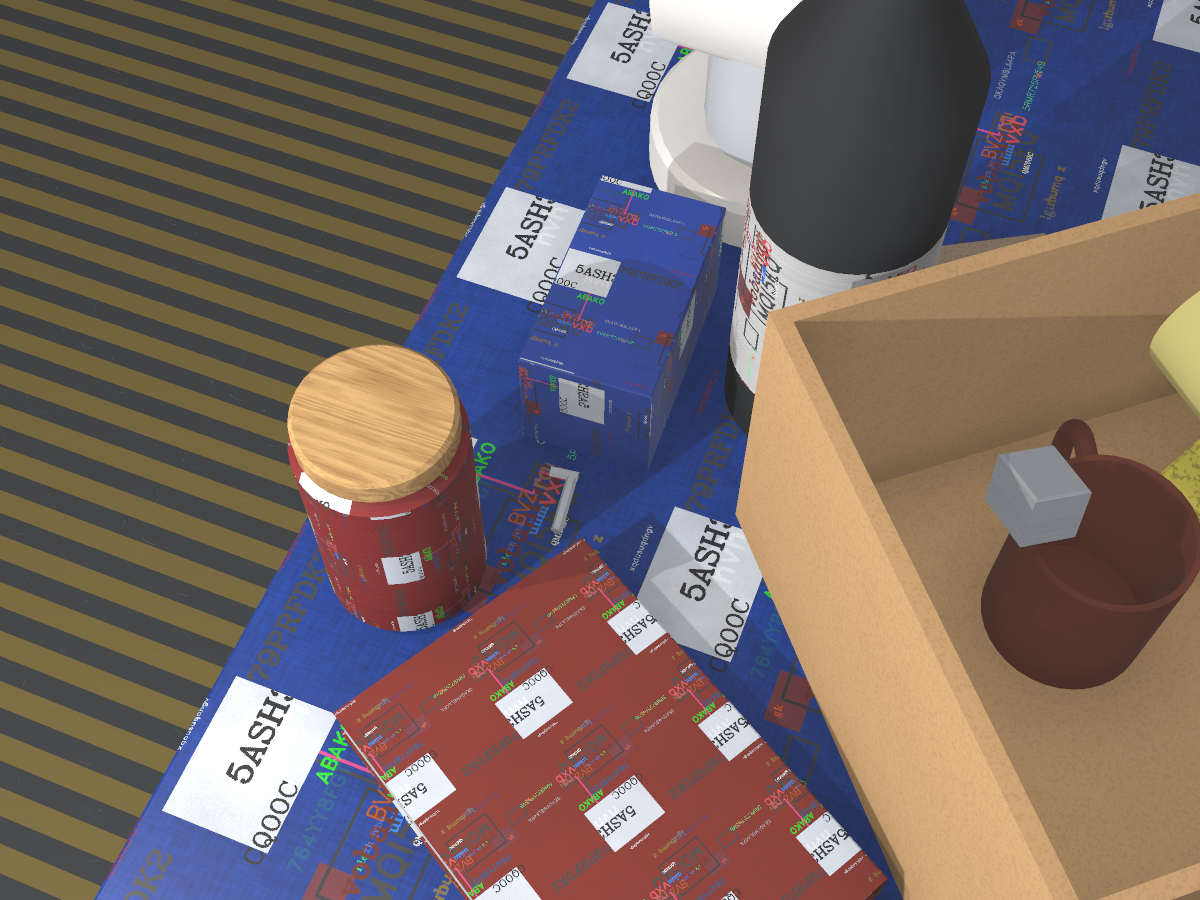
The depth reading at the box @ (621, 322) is 73.4 cm.
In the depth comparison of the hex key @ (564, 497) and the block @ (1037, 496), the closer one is the block.
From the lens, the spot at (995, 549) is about 74.6 cm away.
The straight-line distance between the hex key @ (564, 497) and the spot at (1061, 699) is 25.5 cm.
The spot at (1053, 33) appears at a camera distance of 93.3 cm.
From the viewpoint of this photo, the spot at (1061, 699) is 70.6 cm away.
